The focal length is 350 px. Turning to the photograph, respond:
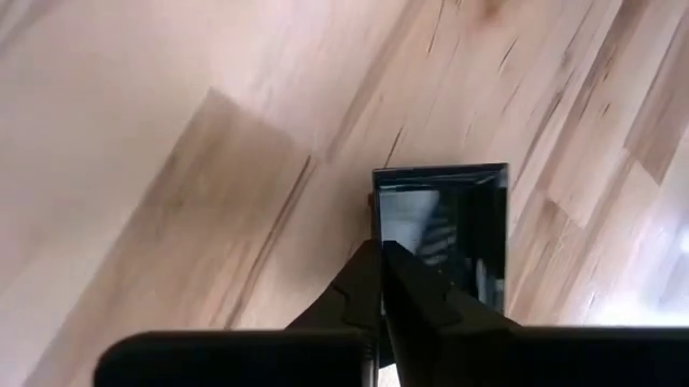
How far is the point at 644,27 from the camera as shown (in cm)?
17.7

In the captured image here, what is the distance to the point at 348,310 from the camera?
6.3cm

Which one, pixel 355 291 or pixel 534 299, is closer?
pixel 355 291

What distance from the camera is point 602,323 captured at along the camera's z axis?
18.6 centimetres

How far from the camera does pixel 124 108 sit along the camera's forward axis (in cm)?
9.4

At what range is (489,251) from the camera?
123 mm

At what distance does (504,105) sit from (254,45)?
10.2 centimetres

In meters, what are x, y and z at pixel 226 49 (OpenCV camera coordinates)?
(-0.037, -0.042, 0.102)

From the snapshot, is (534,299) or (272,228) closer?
(272,228)

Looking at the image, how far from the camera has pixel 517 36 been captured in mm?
145

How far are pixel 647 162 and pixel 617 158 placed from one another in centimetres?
2.7

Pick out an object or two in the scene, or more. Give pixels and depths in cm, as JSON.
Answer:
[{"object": "square plate", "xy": [447, 232], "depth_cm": 12.2}]

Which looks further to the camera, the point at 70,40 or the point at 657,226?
the point at 657,226

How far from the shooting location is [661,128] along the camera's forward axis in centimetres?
19.1

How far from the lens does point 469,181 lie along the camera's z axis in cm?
11.7

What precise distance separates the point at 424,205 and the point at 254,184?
0.057m

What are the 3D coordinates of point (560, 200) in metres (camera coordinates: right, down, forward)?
(0.099, 0.003, 0.164)

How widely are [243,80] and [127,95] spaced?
31mm
